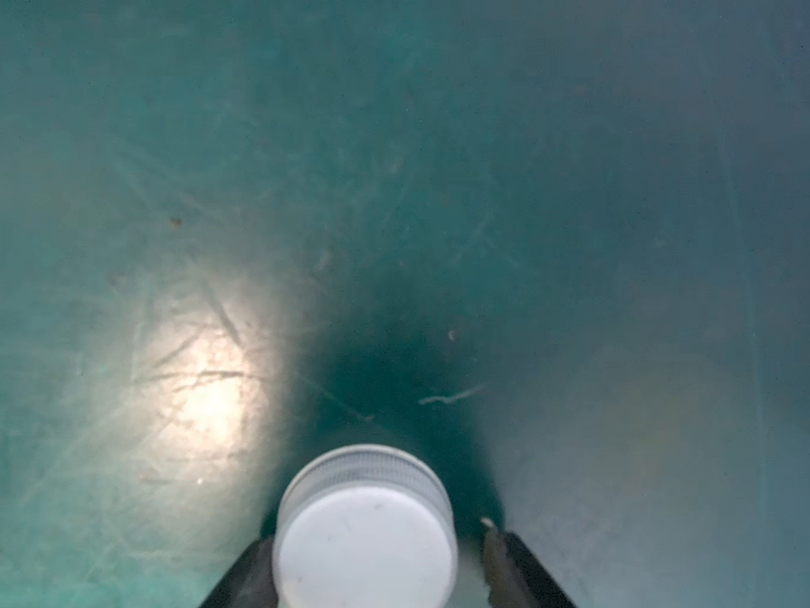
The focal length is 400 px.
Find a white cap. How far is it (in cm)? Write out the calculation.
Location: (364, 560)
Opposite edges: (274, 546), (456, 546)
Size in the image = 456 − 274 = 182 px
Actual size ≈ 3.7 cm
Depth = focal length × actual size ÷ size in the image = 400 × 3.7 ÷ 182 = 8.1 cm
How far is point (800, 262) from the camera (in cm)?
8.4
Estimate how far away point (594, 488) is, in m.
0.10
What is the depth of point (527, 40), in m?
0.07
